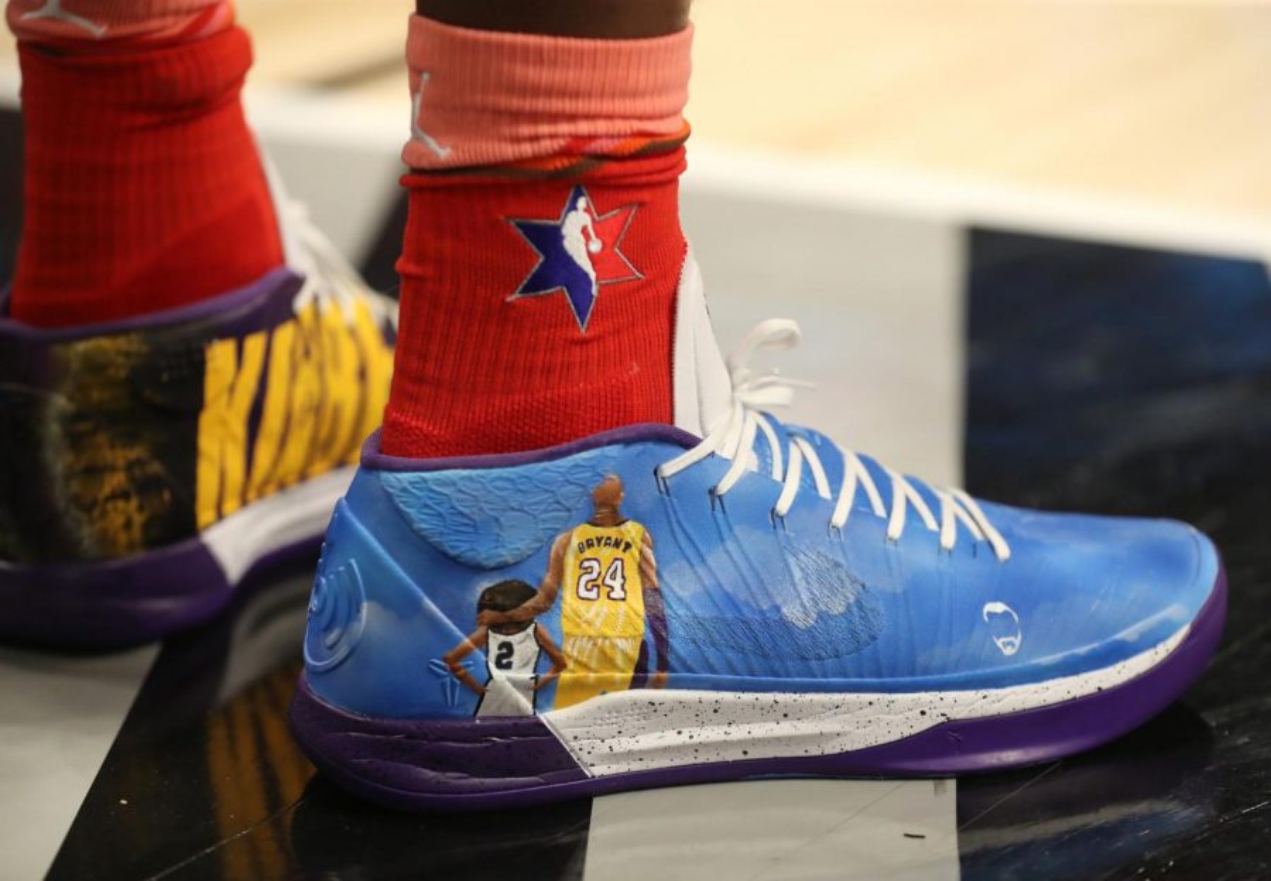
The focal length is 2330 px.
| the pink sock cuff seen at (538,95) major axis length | 9.2 cm |
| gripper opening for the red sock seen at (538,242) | 9.7 cm |
